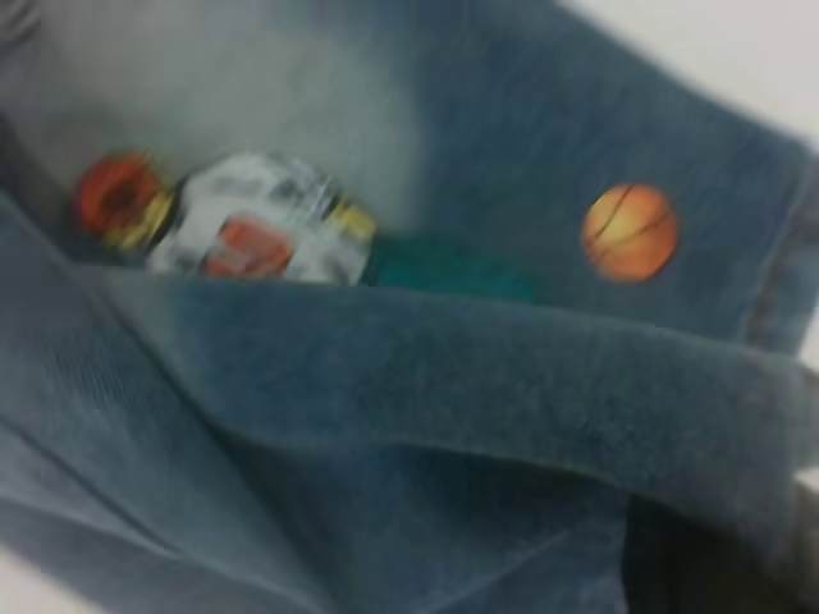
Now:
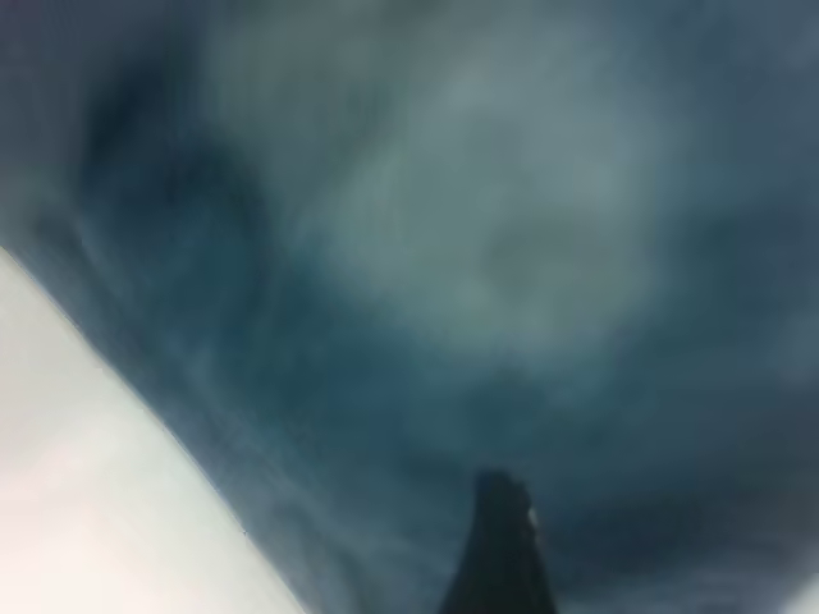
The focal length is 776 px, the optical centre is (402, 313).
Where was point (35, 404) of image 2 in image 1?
out of view
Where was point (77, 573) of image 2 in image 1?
out of view
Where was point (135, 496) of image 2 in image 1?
out of view
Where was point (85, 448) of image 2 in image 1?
out of view
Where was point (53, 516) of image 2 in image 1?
out of view
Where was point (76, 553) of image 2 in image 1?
out of view
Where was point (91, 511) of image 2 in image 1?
out of view
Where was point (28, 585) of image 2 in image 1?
out of view
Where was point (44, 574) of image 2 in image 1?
out of view
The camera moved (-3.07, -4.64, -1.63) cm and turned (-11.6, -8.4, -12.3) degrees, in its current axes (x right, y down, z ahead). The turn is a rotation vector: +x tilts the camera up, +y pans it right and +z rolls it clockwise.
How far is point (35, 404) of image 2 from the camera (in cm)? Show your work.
In image 1: out of view, so can't triangulate
Depth by eye ≈ 28.5 cm
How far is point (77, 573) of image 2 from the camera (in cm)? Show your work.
In image 1: out of view, so can't triangulate
Depth by eye ≈ 28.6 cm
